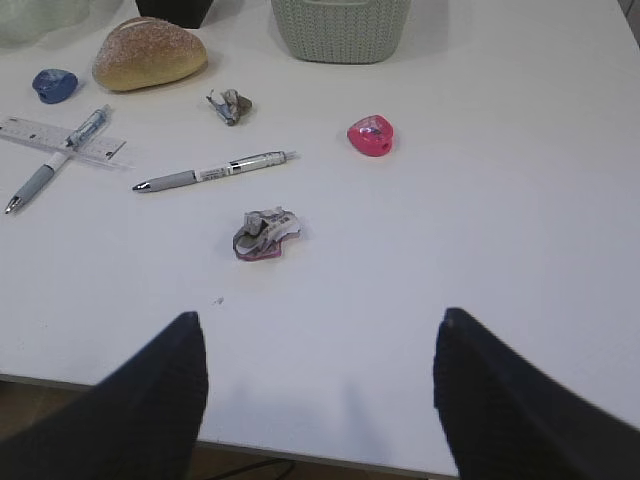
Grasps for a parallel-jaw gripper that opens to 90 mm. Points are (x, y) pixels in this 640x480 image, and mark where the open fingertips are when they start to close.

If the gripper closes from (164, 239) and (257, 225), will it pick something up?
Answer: No

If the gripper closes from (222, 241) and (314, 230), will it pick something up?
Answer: Yes

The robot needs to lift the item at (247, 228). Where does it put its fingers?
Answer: [[252, 204], [282, 271]]

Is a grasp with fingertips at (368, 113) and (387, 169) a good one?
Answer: Yes

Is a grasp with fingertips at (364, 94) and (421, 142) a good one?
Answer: No

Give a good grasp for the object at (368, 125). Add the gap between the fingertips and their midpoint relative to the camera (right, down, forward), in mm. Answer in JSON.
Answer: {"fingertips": [[336, 139], [403, 142]], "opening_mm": 64, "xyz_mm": [45, -76, 466]}

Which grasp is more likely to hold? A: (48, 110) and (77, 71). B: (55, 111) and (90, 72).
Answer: A

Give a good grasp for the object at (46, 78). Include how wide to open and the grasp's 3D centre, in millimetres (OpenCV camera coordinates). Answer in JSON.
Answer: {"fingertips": [[28, 101], [88, 78]], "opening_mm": 65, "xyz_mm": [-284, -143, 535]}

